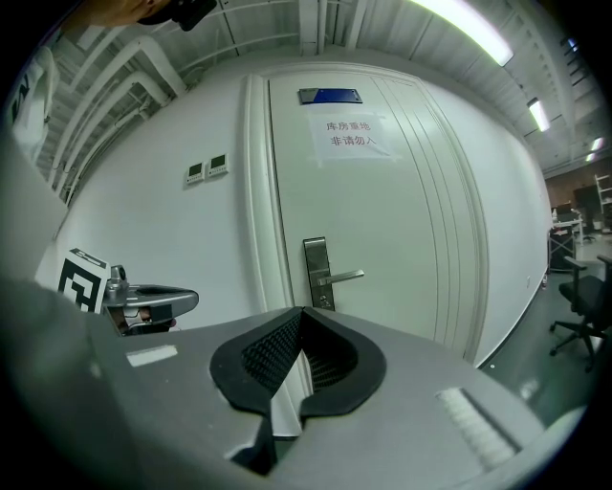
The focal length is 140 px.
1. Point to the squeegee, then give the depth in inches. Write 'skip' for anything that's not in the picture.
skip
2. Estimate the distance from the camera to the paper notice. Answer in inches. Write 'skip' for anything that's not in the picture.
18.4 inches.
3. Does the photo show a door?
Yes.
